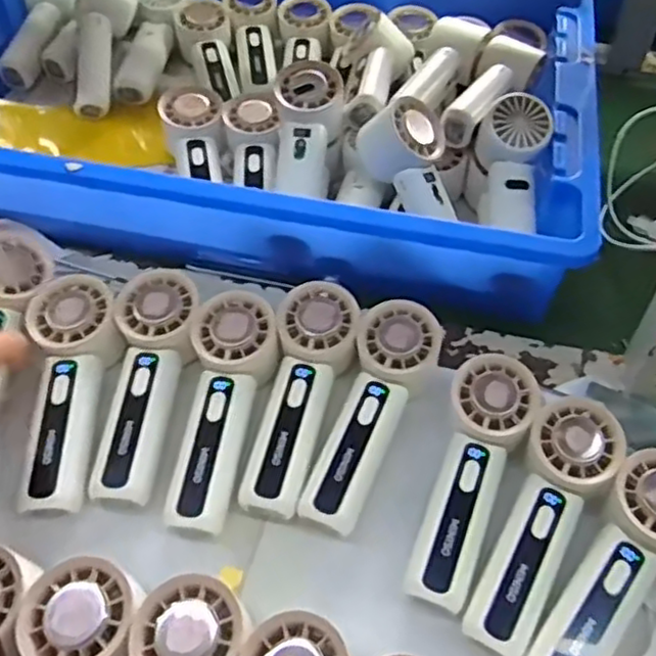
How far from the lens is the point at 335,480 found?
17.96 inches

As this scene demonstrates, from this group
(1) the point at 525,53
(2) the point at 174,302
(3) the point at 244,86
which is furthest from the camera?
(3) the point at 244,86

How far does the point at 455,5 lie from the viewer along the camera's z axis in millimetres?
754

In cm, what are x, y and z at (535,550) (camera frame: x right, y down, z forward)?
(12.6, 13.2, 43.0)

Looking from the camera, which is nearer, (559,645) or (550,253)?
(559,645)

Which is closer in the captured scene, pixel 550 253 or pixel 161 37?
pixel 550 253

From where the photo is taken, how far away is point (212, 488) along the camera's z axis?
0.459m

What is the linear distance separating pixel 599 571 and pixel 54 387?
1.191 feet

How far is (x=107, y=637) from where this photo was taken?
0.397 m

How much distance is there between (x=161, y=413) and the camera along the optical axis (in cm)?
49.4

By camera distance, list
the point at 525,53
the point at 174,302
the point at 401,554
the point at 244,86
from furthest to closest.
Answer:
the point at 244,86 → the point at 525,53 → the point at 174,302 → the point at 401,554

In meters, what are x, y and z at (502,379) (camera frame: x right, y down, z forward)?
(0.117, 0.034, 0.470)

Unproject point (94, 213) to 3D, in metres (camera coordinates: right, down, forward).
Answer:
(-0.190, -0.096, 0.594)

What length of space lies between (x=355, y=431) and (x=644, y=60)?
61.9cm

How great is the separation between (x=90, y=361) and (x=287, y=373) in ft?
0.446

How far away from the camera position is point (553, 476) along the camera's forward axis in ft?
1.463

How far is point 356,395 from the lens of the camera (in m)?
0.488

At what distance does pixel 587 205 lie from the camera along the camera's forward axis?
19.71 inches

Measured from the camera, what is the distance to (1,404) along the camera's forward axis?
1.632 feet

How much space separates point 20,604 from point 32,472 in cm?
8.8

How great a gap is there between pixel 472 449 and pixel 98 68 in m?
0.523

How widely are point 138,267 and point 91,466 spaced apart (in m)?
0.187
